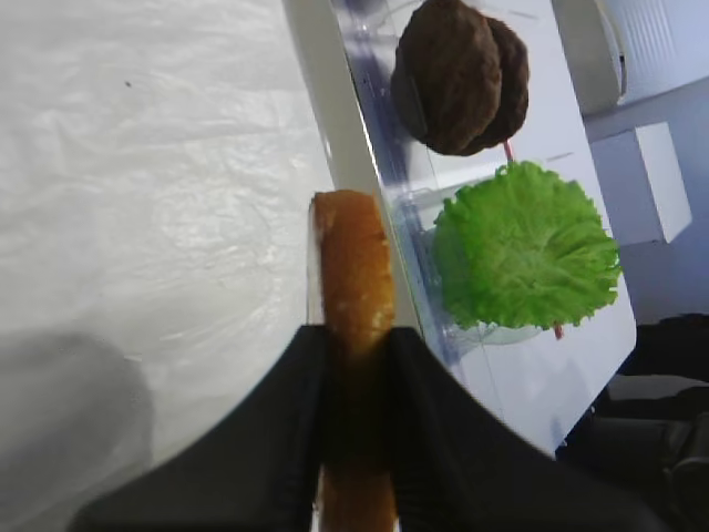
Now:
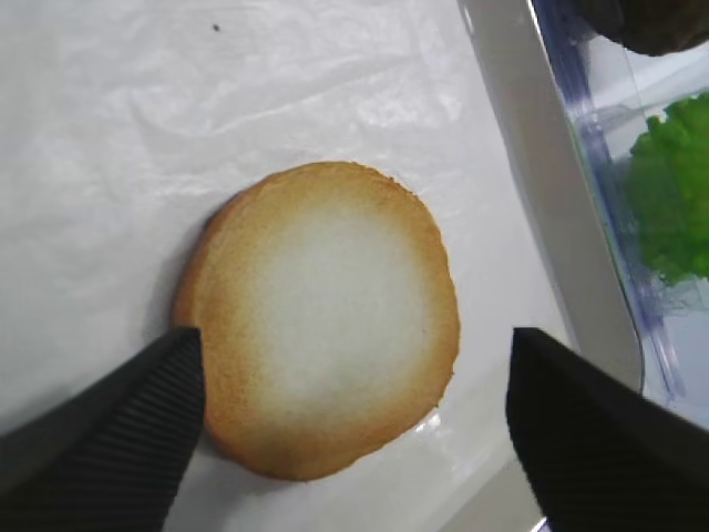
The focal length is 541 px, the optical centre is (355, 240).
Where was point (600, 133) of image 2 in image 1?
[414, 207]
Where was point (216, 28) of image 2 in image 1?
[128, 84]
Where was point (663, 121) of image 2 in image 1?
[454, 202]
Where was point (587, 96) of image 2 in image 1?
[406, 182]
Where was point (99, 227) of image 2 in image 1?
[17, 201]
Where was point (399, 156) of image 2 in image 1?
[256, 195]
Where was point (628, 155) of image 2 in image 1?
[433, 226]
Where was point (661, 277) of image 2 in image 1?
[457, 321]
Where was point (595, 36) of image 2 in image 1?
[412, 140]
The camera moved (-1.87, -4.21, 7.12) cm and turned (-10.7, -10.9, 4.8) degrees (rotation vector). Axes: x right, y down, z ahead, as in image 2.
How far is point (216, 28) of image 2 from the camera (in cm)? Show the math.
In image 1: (128, 84)
Lens distortion: small
With the camera's turn undone = (128, 84) rotated by (10.7, 10.9, -4.8) degrees = (214, -3)
Disparity in y = -3 - 28 = -31 px
Pixels from centre = -3 - 240 = -243 px
Depth = (focal length * move down - pixels from centre * move ahead) / disparity = (541 * (-4.21) - (-243) * 7.12) / (-31) = (-2277.61 - (-1730.16)) / (-31) = -547.45 / (-31) = 17.7 cm
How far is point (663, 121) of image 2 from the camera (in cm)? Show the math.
In image 1: (454, 202)
Lens distortion: small
With the camera's turn undone = (454, 202) rotated by (10.7, 10.9, -4.8) degrees = (563, 79)
Disparity in x = 563 - 663 = -100 px
Pixels from centre = 563 - 355 = 208 px
Depth = (focal length * move right - pixels from centre * move ahead) / disparity = (541 * (-1.87) - 208 * 7.12) / (-100) = (-1011.67 - 1480.96) / (-100) = -2492.63 / (-100) = 24.9 cm
